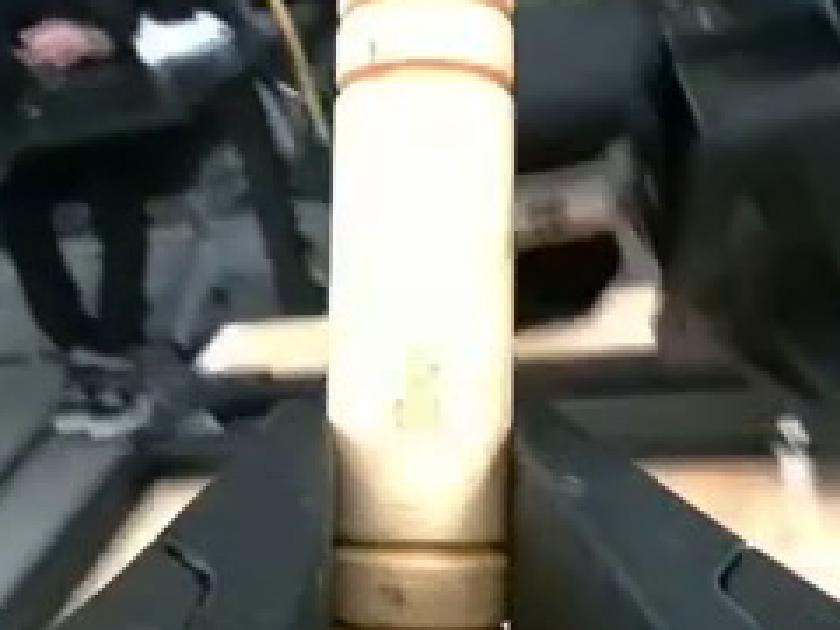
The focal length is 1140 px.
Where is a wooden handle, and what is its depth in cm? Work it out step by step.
Pixel: (421, 57)
Edge pixels: (331, 324), (509, 326)
Size in the image = sqrt((509 - 331)**2 + (326 - 324)**2) = 178 px
Actual size ~ 1.7 cm
Depth = focal length * actual size / size in the image = 1140 * 1.7 / 178 = 10.9 cm
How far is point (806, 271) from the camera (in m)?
0.149
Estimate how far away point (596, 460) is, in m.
0.091
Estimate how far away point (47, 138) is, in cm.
200.9
